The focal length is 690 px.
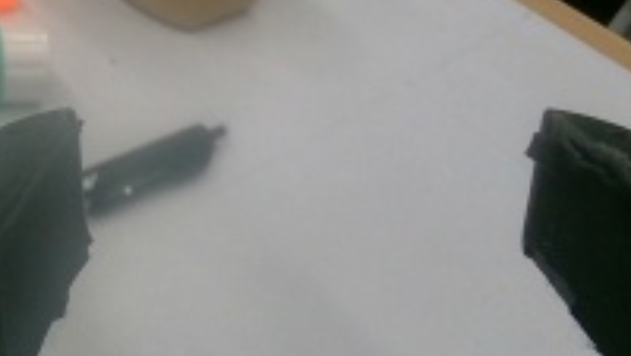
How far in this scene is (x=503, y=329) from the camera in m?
0.224

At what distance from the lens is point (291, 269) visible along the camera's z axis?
21.1cm

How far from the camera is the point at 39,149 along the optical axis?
85 millimetres

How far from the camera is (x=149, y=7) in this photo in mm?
276

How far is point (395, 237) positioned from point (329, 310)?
1.71 inches

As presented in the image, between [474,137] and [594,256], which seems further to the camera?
[474,137]

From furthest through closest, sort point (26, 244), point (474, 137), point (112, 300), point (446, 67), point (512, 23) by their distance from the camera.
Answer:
point (512, 23)
point (446, 67)
point (474, 137)
point (112, 300)
point (26, 244)

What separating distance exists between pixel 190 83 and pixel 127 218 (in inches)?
2.96

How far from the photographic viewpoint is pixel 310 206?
0.765ft

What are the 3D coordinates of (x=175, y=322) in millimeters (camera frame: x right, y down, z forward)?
(-38, 39, 183)

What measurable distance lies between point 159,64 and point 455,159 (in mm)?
124

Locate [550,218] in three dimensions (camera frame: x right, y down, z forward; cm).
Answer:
(3.2, 0.6, 9.9)

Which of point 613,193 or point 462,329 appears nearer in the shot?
point 613,193

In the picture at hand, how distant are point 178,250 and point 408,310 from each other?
73 mm

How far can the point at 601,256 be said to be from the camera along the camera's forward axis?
90 mm

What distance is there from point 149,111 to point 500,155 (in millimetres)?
147

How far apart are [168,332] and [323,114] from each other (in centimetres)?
12.1

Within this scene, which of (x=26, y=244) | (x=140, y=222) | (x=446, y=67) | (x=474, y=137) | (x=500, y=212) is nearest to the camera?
(x=26, y=244)

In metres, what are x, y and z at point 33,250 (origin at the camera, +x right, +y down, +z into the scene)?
(-0.033, 0.009, 0.078)

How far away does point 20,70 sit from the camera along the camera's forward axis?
204mm

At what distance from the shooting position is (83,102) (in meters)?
0.231

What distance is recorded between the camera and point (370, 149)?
268mm

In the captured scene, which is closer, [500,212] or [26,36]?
[26,36]
